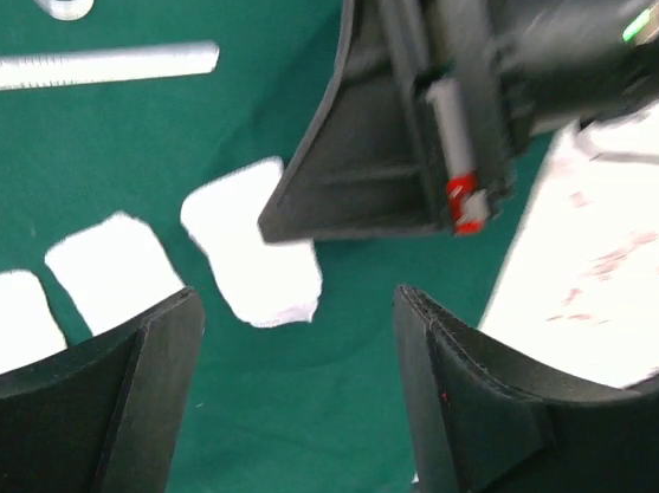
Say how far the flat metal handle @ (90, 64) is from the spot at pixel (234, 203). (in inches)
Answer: 3.6 in
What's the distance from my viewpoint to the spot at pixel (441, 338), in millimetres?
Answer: 100 mm
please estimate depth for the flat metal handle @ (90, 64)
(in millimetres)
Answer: 204 mm
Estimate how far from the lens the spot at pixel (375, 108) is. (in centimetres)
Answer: 16.1 cm
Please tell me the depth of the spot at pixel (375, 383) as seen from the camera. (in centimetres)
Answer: 25.2 cm
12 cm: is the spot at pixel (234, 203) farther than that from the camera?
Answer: Yes
